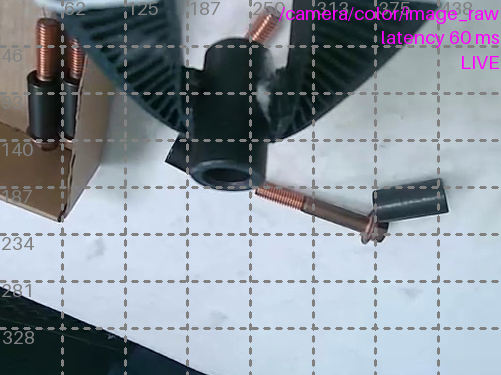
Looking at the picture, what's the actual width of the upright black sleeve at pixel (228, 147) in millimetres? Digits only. 20
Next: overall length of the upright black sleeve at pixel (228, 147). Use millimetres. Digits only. 44
